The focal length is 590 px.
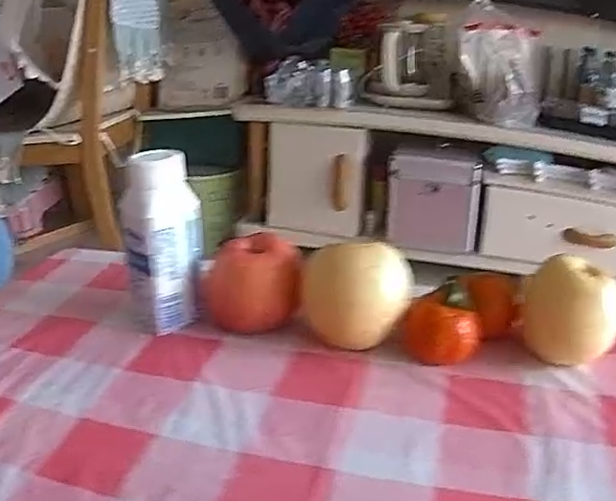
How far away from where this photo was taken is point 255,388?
0.375 m

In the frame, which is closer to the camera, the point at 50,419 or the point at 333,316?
the point at 50,419

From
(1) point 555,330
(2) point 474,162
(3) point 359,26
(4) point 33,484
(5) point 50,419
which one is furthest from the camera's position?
(3) point 359,26

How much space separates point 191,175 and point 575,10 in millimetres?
1168

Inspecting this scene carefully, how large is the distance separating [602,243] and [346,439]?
123.8 centimetres

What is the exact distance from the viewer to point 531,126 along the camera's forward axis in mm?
1343

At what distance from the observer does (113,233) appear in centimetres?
147.1

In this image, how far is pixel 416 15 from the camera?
5.025ft

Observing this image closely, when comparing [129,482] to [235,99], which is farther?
[235,99]

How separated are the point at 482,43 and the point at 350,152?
42.7cm

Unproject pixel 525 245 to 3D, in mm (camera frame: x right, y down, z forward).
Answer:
(540, -26, 1397)

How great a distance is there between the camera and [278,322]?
428mm

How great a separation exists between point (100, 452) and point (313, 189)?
48.44 inches

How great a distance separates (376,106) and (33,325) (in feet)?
3.805

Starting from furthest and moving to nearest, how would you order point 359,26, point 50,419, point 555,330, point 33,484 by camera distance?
point 359,26 → point 555,330 → point 50,419 → point 33,484

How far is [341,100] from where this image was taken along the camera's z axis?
1.413 meters

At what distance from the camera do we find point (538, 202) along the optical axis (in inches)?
53.42

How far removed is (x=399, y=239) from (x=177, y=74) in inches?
30.99

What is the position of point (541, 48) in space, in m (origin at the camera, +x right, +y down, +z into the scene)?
(0.650, -0.591, 1.500)

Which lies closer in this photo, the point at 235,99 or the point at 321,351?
the point at 321,351

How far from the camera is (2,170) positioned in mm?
1398

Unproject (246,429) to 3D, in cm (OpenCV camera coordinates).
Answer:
(-3.7, 10.6, 33.7)

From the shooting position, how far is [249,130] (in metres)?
1.524
